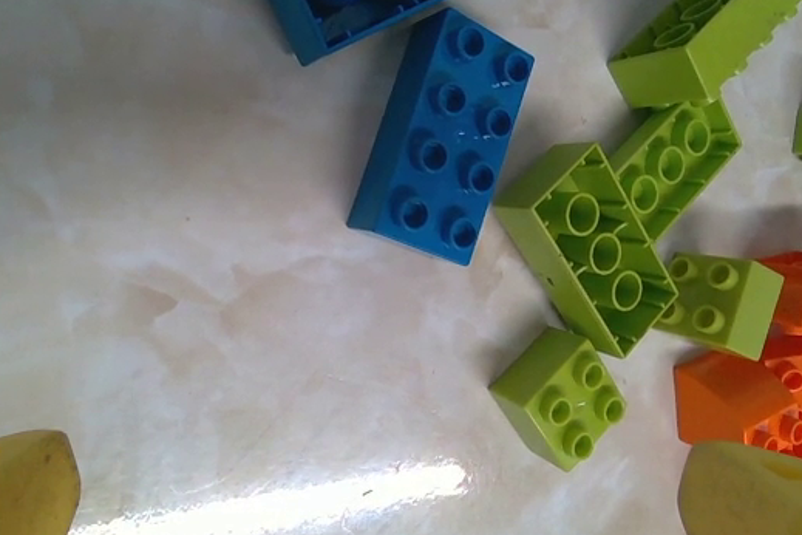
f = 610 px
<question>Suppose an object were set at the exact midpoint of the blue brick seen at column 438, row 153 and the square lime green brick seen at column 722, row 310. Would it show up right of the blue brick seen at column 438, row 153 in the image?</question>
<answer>yes</answer>
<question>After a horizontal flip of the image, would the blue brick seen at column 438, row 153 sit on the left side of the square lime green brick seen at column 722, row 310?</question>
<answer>no</answer>
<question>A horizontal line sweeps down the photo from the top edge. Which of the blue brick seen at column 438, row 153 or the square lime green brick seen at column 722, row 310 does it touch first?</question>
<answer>the blue brick</answer>
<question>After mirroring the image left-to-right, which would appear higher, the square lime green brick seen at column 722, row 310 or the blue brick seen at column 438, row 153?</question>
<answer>the blue brick</answer>
